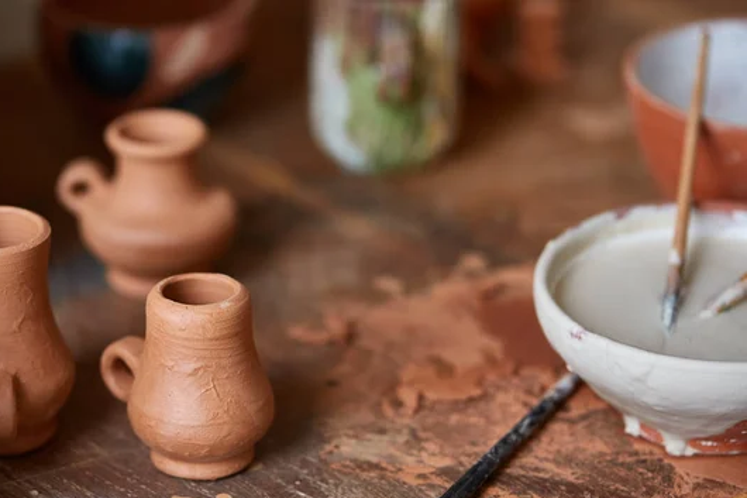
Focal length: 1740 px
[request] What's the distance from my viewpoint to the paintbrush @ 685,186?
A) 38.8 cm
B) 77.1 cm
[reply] B) 77.1 cm
